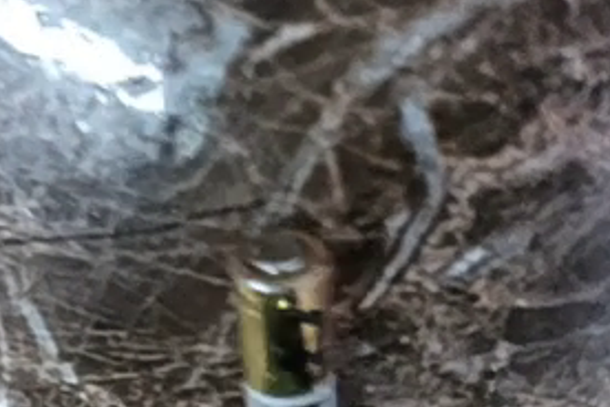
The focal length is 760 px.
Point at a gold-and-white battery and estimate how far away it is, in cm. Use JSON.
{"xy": [281, 273], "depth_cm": 8.0}
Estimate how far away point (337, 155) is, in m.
0.075
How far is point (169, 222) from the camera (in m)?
0.080
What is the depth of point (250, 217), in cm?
7.9
